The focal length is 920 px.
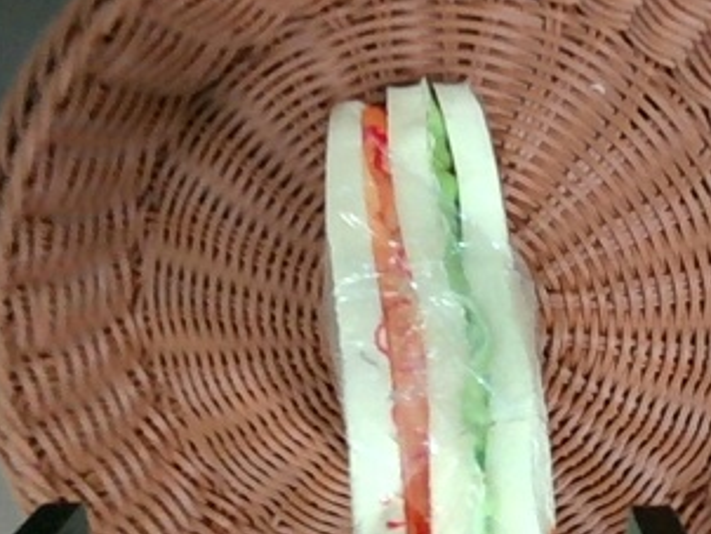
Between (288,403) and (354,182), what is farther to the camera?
(288,403)

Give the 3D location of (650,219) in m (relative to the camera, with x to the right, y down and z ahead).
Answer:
(0.095, -0.015, 0.287)

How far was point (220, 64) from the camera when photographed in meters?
0.30

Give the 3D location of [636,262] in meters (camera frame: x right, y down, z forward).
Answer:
(0.091, -0.002, 0.289)

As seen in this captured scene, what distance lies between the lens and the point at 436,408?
0.23 m

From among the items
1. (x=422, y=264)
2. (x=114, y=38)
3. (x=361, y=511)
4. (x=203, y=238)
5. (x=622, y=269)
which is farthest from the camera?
(x=203, y=238)

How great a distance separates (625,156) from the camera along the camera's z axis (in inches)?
11.15

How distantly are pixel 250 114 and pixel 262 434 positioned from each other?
0.12 metres

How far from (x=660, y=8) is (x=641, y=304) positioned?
0.10 metres

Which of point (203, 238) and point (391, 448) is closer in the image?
point (391, 448)

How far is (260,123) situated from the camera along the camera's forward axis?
30.4 centimetres

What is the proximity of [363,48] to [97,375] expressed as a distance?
0.14 metres

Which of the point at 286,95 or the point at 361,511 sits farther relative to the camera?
the point at 286,95

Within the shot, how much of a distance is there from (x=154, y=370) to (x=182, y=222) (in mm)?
58

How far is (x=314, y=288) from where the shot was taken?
0.31 metres

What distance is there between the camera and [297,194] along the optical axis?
30.8 cm

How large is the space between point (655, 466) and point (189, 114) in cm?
19.9

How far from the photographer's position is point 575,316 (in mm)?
298

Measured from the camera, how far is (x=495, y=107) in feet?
0.94

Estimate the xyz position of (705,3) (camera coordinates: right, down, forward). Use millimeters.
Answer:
(95, -72, 239)

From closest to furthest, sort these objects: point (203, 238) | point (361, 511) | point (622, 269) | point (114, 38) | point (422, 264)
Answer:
point (361, 511) → point (422, 264) → point (114, 38) → point (622, 269) → point (203, 238)

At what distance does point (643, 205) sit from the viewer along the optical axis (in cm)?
28.5

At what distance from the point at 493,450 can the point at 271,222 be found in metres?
0.12
